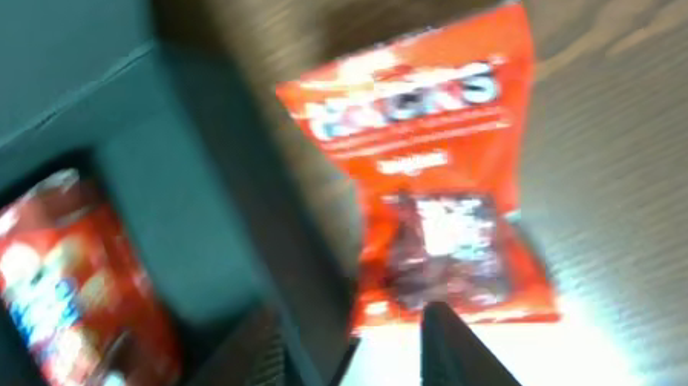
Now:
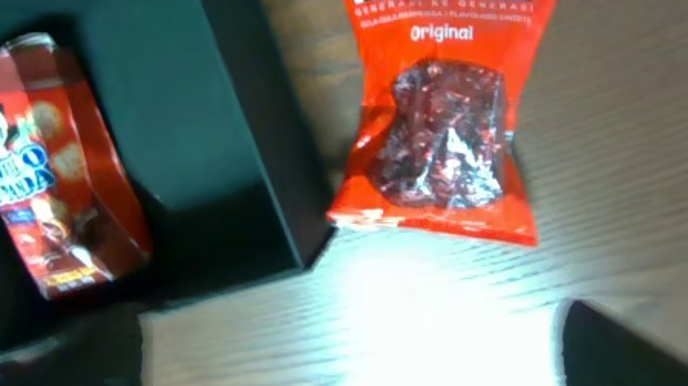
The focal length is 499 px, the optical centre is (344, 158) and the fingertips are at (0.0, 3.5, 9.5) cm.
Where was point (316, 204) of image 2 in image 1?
[335, 316]
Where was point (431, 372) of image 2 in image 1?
out of view
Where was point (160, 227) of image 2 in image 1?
[188, 341]
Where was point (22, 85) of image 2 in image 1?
[48, 223]
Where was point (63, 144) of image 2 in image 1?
[89, 273]
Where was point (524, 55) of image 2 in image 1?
[506, 159]
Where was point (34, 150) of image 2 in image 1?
[62, 284]
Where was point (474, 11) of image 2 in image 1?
[439, 129]
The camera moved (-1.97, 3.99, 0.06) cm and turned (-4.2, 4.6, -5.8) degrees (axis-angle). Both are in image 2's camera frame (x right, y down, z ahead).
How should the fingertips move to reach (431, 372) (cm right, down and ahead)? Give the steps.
Same point in image 1: out of view, so can't triangulate
Depth ~ 31.2 cm
Right of the camera = (x - centre x) * depth / focal length = (431 - 344) * 31.2 / 499 = 5.4 cm
Down from the camera = (y - centre y) * depth / focal length = (372 - 158) * 31.2 / 499 = 13.4 cm
Offset = (right, down, depth) - fingertips = (5.4, 13.4, 31.2) - (0.0, 3.5, 9.5) = (5.4, 9.9, 21.7) cm
Is that point where the fingertips would close? no
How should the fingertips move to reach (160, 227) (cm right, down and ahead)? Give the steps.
Same point in image 1: (188, 341)
Lens distortion: small
With the camera's turn undone = (188, 341) rotated by (4.2, -4.6, 5.8) degrees = (131, 287)
Shift in y = 287 - 227 = 60 px
Pixels from centre = 287 - 158 = 129 px
Depth = (focal length * move down - pixels from centre * move ahead) / shift = (499 * 3.99 - 129 * 0.06) / 60 = (1991.01 - 7.74) / 60 = 1983.27 / 60 = 33.1 cm
Right of the camera = (x - centre x) * depth / focal length = (160 - 344) * 33.1 / 499 = -12.2 cm
Down from the camera = (y - centre y) * depth / focal length = (227 - 158) * 33.1 / 499 = 4.6 cm
Offset = (right, down, depth) - fingertips = (-12.2, 4.6, 33.1) - (0.0, 3.5, 9.5) = (-12.2, 1.1, 23.6) cm
Is that point where the fingertips would close? no
